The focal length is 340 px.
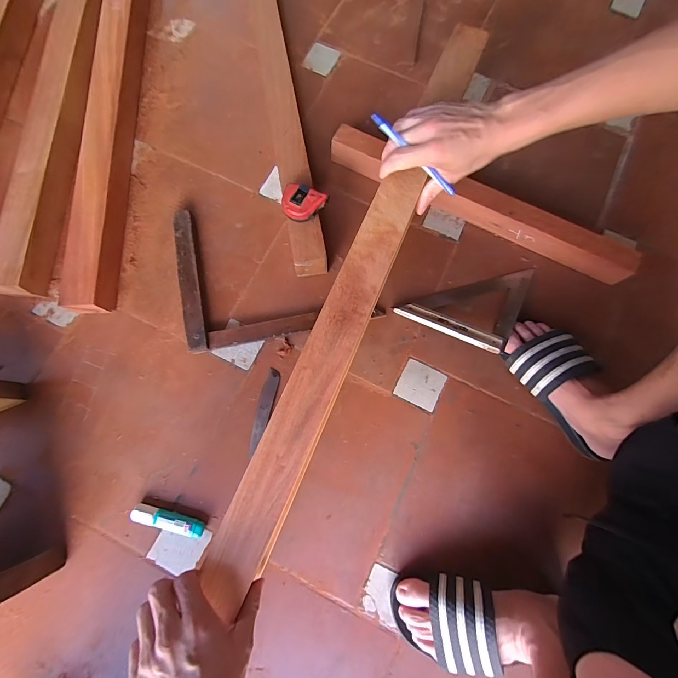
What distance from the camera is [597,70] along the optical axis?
0.317m

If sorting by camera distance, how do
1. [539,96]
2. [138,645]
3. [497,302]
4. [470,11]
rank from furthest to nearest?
1. [470,11]
2. [497,302]
3. [539,96]
4. [138,645]

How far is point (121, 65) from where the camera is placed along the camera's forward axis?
628 millimetres

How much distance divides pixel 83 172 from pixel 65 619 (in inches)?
26.86

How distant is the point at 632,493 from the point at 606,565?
0.271ft

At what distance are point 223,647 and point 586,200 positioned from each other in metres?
0.956

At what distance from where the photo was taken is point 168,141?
2.137 ft

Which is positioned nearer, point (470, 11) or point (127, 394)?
point (127, 394)

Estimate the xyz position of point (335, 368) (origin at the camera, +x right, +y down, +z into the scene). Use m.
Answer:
(-0.004, 0.035, 0.400)

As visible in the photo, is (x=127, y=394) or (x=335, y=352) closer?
(x=335, y=352)

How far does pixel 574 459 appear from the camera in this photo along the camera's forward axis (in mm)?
521

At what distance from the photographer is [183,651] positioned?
29.3cm

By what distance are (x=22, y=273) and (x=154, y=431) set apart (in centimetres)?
32.4

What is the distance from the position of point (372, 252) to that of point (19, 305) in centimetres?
60.3

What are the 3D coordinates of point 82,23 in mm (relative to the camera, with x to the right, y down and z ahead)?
(-490, -602, 643)

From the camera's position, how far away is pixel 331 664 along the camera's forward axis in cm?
46.4

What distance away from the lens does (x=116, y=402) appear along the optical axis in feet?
1.766

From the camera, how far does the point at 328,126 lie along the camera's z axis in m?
0.671

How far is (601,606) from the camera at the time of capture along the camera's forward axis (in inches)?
12.84

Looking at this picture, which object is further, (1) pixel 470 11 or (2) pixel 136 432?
(1) pixel 470 11

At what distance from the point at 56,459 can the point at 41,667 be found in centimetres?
26.9

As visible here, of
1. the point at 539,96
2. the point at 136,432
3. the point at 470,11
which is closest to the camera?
the point at 539,96

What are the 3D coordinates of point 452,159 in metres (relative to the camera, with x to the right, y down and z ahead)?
(0.136, -0.215, 0.403)
